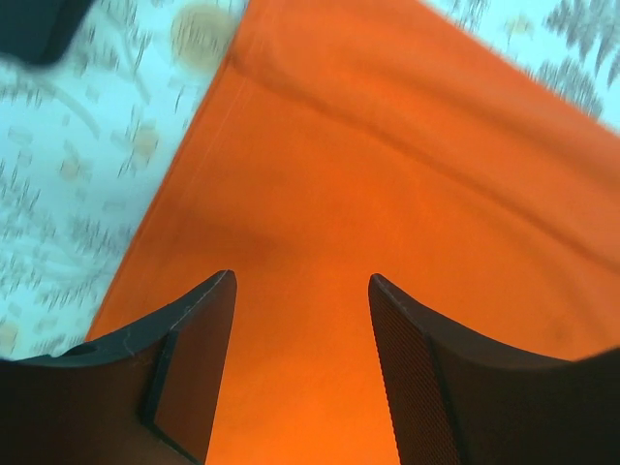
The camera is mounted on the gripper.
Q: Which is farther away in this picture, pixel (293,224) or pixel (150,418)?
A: pixel (293,224)
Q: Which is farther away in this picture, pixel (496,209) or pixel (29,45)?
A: pixel (496,209)
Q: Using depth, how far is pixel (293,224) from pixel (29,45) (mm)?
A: 152
